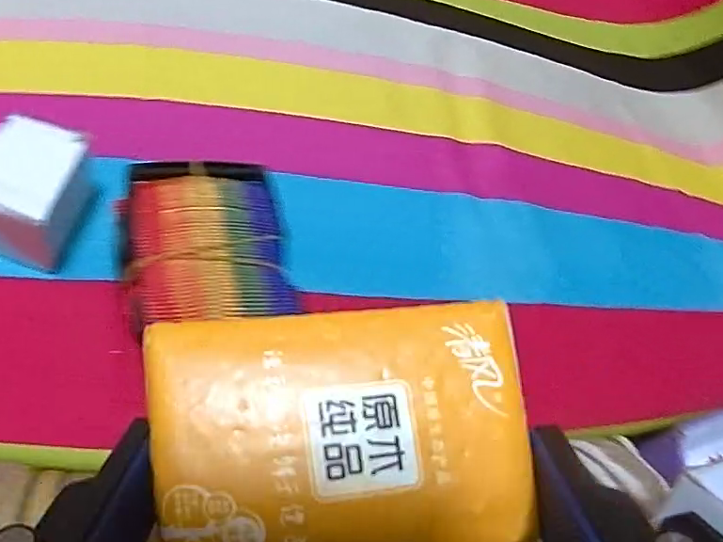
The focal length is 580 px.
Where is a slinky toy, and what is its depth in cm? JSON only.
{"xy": [203, 243], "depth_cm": 18.7}
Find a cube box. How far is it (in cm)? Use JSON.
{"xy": [22, 194], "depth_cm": 17.5}
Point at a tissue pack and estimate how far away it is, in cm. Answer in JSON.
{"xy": [339, 449], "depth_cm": 10.4}
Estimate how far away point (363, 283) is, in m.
0.24
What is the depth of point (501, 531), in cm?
10.2
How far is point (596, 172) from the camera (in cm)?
35.1
